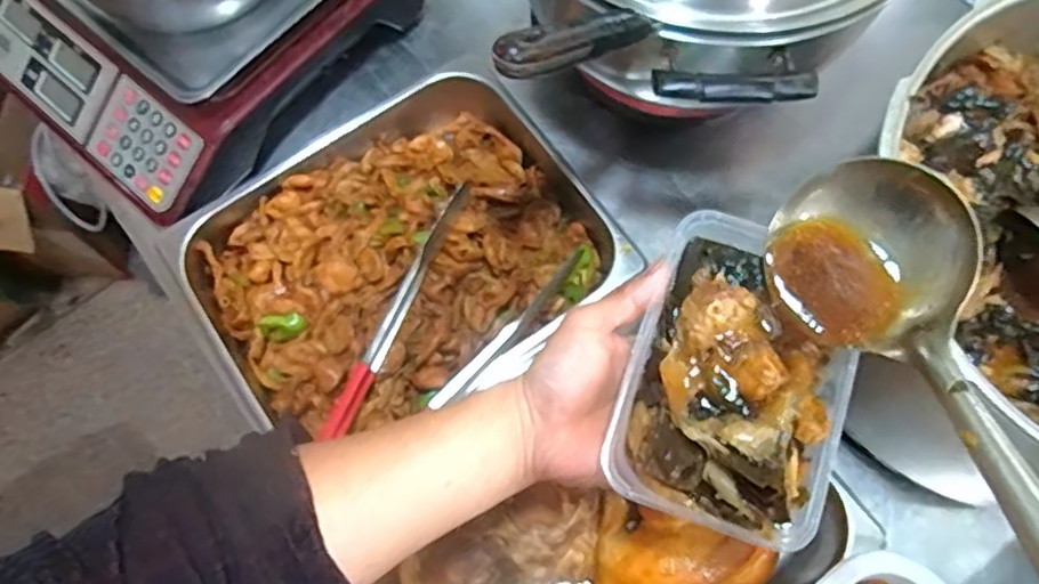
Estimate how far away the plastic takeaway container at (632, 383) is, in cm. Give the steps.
Endpoints: (766, 226), (677, 518)
Actual size ≈ 15.9 cm
Size in the image = sqrt((766 - 677)^2 + (518 - 226)^2) = 305 px
Focal length ≈ 710 px
Distance from the camera = focal length * actual size / size in the image = 710 * 15.9 / 305 = 37.0 cm
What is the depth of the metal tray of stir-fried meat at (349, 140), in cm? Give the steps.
Endpoints: (226, 387), (565, 160)
Actual size ≈ 34.4 cm
Size in the image = sqrt((565 - 226)^2 + (387 - 160)^2) = 408 px
Distance from the camera = focal length * actual size / size in the image = 710 * 34.4 / 408 = 59.9 cm
